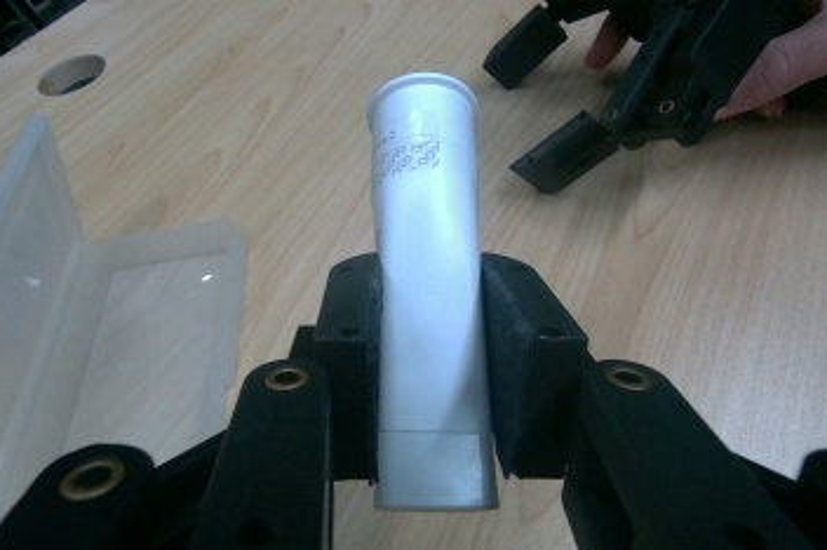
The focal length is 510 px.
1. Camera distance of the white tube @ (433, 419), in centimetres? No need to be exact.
Close to 9 centimetres.
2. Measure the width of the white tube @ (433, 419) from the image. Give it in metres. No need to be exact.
Something like 0.02 metres.
